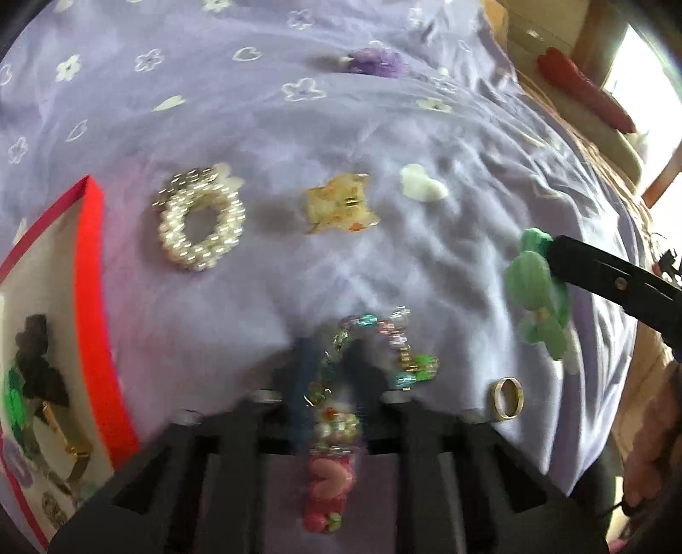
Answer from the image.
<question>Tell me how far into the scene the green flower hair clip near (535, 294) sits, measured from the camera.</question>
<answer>7.3 cm</answer>
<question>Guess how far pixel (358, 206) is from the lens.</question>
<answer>13.6 cm</answer>
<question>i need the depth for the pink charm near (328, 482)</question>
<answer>8.0 cm</answer>
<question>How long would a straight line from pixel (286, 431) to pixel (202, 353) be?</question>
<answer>6.9 cm</answer>
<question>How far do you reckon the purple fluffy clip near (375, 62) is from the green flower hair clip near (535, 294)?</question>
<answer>31.6 cm</answer>
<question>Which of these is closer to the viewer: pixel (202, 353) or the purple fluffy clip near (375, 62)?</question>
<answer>pixel (202, 353)</answer>
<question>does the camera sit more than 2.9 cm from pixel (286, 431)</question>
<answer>yep</answer>
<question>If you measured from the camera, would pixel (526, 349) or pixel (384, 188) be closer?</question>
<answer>pixel (526, 349)</answer>
